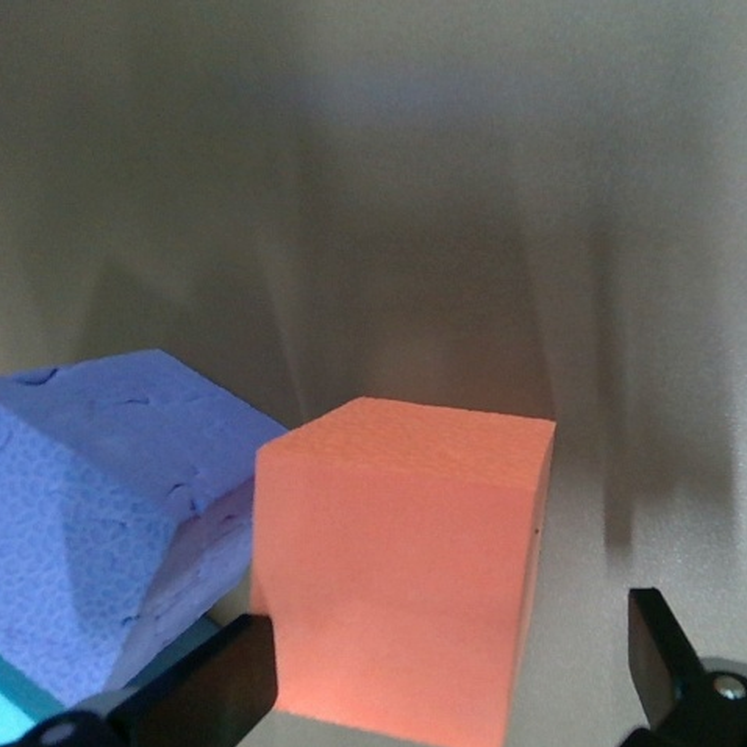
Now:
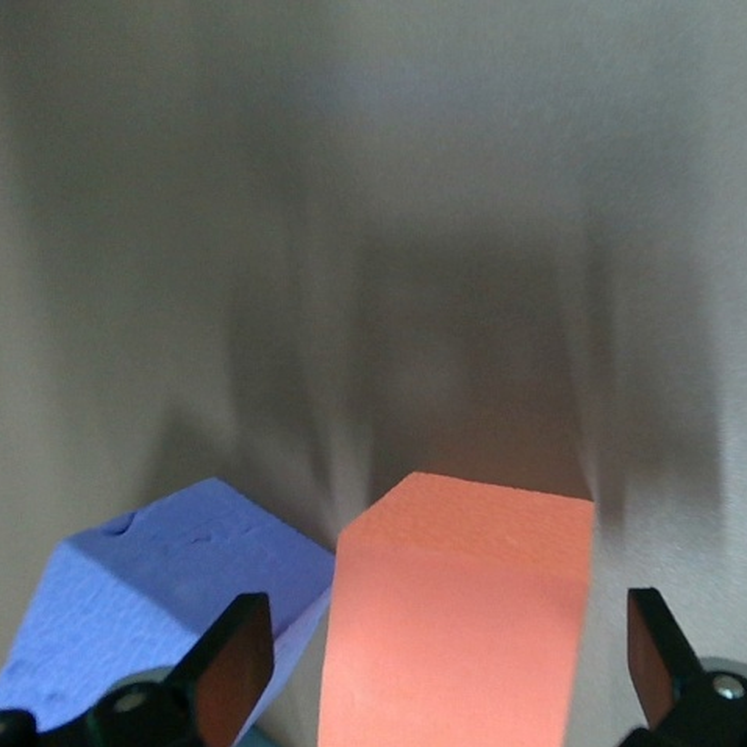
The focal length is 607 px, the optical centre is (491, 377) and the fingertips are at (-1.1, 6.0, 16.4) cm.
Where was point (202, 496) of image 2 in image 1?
[142, 363]
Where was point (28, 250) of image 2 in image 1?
out of view
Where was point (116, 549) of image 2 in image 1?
[30, 397]
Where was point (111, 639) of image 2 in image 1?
[26, 493]
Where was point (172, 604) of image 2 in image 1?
[93, 452]
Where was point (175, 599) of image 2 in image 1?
[97, 449]
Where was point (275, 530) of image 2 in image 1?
[226, 402]
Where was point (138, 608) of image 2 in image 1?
[52, 457]
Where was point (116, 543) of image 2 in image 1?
[31, 392]
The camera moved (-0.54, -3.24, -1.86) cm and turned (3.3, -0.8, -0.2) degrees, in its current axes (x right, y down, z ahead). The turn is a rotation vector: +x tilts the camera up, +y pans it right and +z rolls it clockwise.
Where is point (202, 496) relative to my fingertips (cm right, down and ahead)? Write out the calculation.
In image 1: (142, 363)
Lens distortion: small
Corrected for the turn = (142, 363) rotated by (-3.3, 0.8, 0.2) degrees = (153, 397)
Shift in y = 397 - 496 = -99 px
Pixels from centre = 397 - 377 = 20 px
Depth = (focal length × move down - pixels from centre × move ahead) / shift = (607 × (-3.24) - 20 × (-1.86)) / (-99) = (-1966.68 - (-37.2)) / (-99) = -1929.48 / (-99) = 19.5 cm
Right of the camera = (x - centre x) × depth / focal length = (202 - 491) × 19.5 / 607 = -9.3 cm
Down from the camera = (y - centre y) × depth / focal length = (496 - 377) × 19.5 / 607 = 3.8 cm
Offset = (right, down, depth) - fingertips = (-9.3, 3.8, 19.5) - (-1.1, 6.0, 16.4) = (-8.2, -2.2, 3.1) cm
Would the fingertips close on that exact spot? no
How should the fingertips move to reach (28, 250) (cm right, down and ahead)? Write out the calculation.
In image 1: out of view, so can't triangulate
Depth by eye ≈ 21.2 cm
Right of the camera ≈ -16.4 cm
Down from the camera ≈ -4.5 cm
Offset = (right, down, depth) - fingertips = (-16.4, -4.5, 21.2) - (-1.1, 6.0, 16.4) = (-15.3, -10.5, 4.8) cm
Would the fingertips close on that exact spot? no
